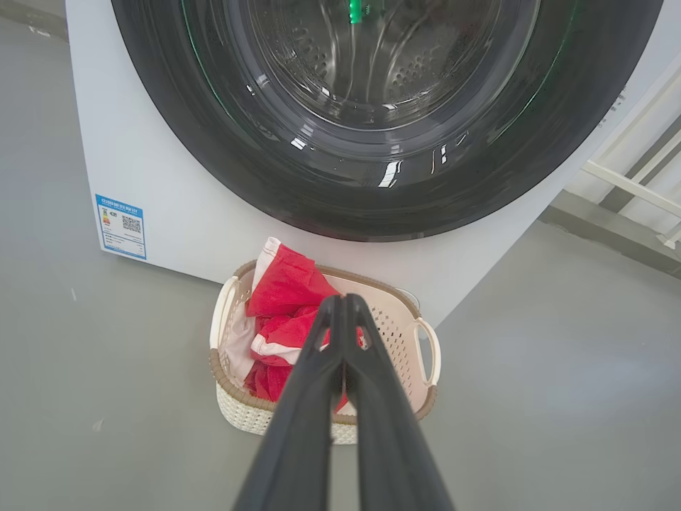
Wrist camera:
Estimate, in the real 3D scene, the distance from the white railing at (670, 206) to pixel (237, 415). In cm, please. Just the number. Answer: 182.4
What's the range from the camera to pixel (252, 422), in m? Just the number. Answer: 0.384
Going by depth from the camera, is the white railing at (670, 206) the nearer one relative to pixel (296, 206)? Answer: nope
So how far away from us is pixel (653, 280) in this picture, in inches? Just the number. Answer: 50.1
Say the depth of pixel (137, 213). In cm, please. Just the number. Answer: 49.4
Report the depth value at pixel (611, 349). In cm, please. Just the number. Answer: 87.3
